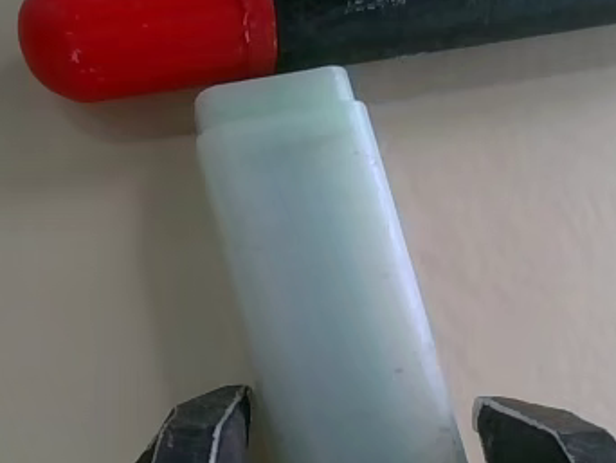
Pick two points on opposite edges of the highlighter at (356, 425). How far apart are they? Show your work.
True span: about 2.4 cm
Edges: (280, 447), (449, 399)
Apparent span = sqrt((449 - 280)^2 + (447 - 399)^2) = 176 px
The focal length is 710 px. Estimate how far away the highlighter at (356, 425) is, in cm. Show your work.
Distance from the camera = focal length * true span / apparent span = 710 * 2.4 / 176 = 9.7 cm
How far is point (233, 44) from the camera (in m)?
0.099
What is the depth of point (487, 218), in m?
0.113
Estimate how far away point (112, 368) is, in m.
0.103
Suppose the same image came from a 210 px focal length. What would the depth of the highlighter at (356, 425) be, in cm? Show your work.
Distance from the camera = focal length * true span / apparent span = 210 * 2.4 / 176 = 2.9 cm
